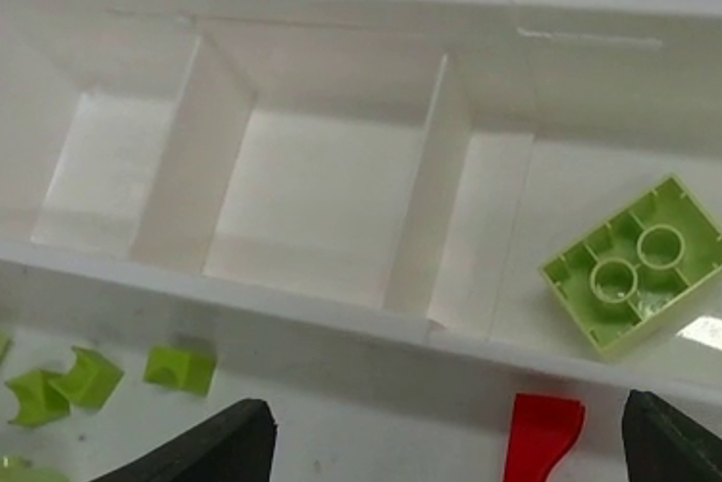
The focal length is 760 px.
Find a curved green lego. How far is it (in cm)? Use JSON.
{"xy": [91, 380], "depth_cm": 26.2}
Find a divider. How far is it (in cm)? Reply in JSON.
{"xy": [176, 230], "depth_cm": 25.1}
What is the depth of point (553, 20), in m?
0.202
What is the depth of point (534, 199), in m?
0.248
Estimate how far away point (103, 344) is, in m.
0.278
